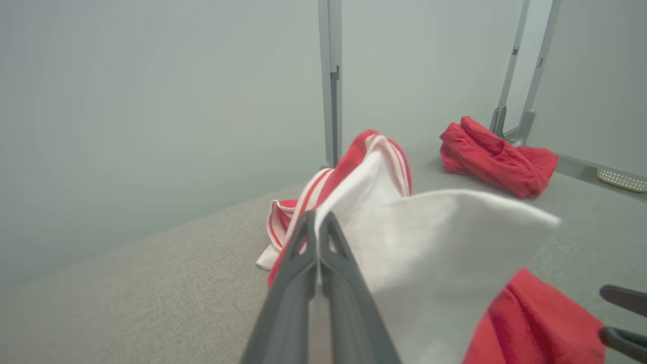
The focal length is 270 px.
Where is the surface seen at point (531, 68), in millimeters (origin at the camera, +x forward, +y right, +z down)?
(1179, 905, -496)

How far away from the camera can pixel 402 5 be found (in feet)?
2.594

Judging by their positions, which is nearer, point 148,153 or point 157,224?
point 148,153

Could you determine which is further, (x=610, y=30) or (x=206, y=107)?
(x=610, y=30)

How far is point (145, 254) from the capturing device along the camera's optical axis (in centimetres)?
31.0

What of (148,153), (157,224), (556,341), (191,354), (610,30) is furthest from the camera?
(610,30)

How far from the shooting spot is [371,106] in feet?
2.837

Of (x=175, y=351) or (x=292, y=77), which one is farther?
(x=292, y=77)

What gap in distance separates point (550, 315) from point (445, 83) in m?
1.030

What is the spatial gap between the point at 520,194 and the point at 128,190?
0.709m

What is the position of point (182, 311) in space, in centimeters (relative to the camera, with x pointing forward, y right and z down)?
(22.4, -12.2, 11.2)

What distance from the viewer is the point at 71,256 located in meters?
0.541

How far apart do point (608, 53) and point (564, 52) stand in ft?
0.453

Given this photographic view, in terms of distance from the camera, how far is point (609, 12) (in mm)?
885

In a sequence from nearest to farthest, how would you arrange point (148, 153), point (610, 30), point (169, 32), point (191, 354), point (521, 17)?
point (191, 354) → point (169, 32) → point (148, 153) → point (610, 30) → point (521, 17)

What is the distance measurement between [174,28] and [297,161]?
0.409m

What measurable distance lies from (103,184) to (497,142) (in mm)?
712

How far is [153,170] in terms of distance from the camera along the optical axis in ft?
1.898

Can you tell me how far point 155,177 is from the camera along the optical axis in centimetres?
58.5

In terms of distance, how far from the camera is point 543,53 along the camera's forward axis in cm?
107.6

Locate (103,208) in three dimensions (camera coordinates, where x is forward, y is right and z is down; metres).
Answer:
(0.548, -0.458, 0.055)

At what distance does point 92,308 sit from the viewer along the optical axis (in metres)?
0.234

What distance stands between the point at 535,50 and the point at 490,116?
30.7cm
